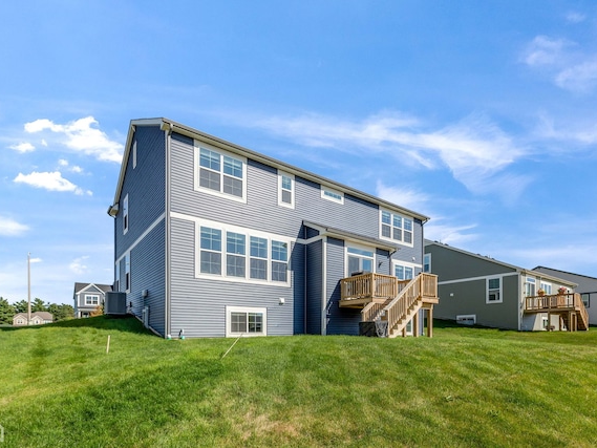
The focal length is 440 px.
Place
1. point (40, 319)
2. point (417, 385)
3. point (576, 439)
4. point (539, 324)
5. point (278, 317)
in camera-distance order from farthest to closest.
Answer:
point (40, 319) > point (539, 324) > point (278, 317) > point (417, 385) > point (576, 439)

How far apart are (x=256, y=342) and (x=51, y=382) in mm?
4708

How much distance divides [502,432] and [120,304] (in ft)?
49.6

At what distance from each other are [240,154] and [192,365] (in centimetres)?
870

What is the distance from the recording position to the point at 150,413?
6787mm

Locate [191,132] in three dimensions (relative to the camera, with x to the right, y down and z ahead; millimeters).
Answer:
(-3461, -2955, 14231)

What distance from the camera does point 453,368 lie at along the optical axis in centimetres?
894

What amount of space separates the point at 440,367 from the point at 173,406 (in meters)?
5.30

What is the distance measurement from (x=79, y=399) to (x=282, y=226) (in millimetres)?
10324

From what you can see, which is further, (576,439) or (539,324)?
(539,324)

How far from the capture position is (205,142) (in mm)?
14685

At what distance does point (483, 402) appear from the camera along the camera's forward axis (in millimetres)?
7420

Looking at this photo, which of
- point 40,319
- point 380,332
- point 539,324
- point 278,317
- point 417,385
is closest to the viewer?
point 417,385

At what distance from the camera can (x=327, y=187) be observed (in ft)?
61.3

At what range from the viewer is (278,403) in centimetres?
714

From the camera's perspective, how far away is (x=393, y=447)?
6.01 m

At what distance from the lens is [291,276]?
16712mm

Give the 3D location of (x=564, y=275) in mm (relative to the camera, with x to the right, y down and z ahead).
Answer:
(23539, 4545, 38113)

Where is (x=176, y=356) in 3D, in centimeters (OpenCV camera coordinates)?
(-266, 290, 964)

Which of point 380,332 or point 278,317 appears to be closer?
point 380,332

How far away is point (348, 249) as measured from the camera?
57.7ft

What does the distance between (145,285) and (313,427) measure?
11070 mm
